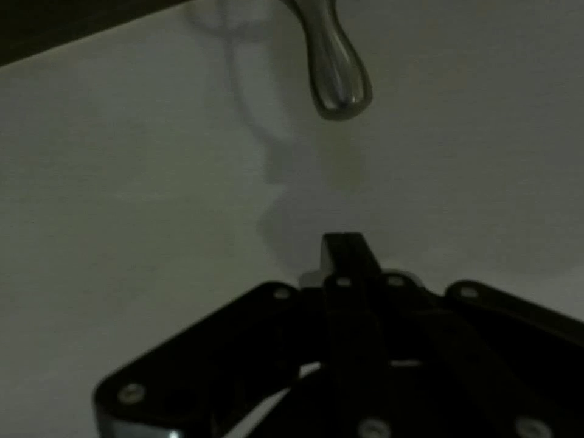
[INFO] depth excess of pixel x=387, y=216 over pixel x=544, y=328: 238 mm
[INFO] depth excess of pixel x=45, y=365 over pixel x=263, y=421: 287 mm
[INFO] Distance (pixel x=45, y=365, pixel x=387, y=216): 311 mm
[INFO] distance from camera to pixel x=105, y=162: 351 mm
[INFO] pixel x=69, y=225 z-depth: 358 mm
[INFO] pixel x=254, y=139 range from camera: 344 mm
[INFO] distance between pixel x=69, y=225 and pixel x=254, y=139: 169 mm
